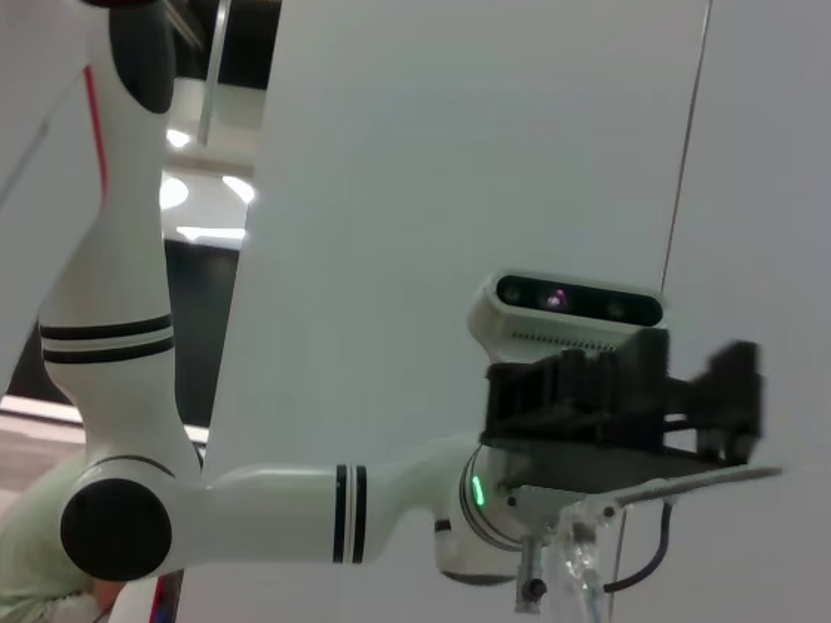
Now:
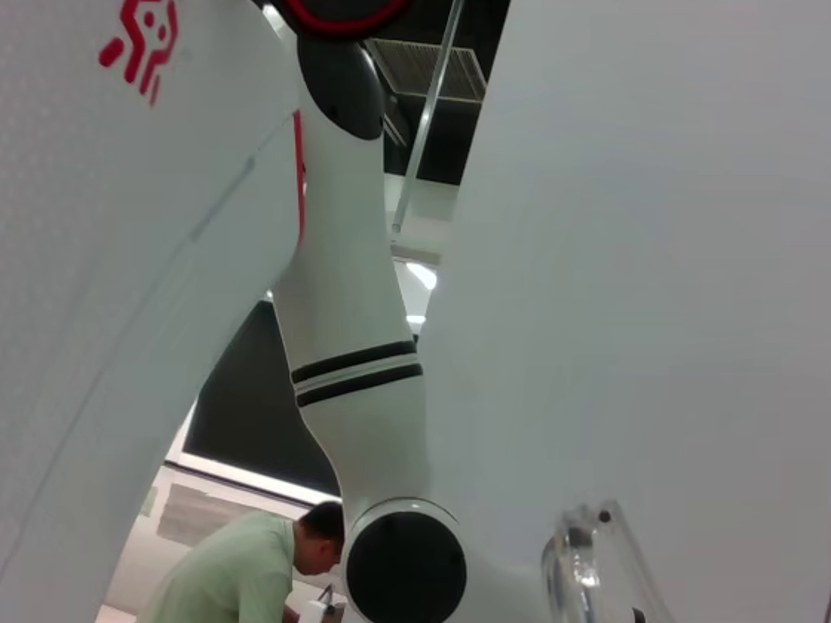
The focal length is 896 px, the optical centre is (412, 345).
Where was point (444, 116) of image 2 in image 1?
[241, 14]
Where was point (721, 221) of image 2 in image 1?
[519, 134]
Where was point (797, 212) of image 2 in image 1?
[585, 122]
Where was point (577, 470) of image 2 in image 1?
[405, 383]
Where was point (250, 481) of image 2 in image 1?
[74, 417]
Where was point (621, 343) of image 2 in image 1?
[436, 258]
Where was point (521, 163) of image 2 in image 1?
[325, 85]
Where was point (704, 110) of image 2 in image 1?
[495, 25]
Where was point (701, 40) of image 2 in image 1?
out of view
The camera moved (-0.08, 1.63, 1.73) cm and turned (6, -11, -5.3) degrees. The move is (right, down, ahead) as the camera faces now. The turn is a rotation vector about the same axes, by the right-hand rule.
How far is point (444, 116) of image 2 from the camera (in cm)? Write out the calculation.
Match in image 1: (241, 14)
Lens distortion: small
With the camera's turn undone = (241, 14) rotated by (-6, 11, 5.3) degrees = (443, 115)
Shift in x = 443 - 444 = -1 px, too small to triangulate
Estimated depth: about 398.2 cm
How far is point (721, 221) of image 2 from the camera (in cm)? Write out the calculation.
Match in image 1: (519, 134)
Lens distortion: small
With the camera's turn undone = (519, 134) rotated by (-6, 11, 5.3) degrees = (712, 243)
Shift in y = 243 - 221 = 22 px
Pixels from centre = 243 - 345 = -102 px
Depth = (focal length * move down - pixels from centre * move ahead) / shift = (896 * 1.63 - (-102) * 1.73) / 22 = (1460.48 - (-176.46)) / 22 = 1636.94 / 22 = 74.4 cm
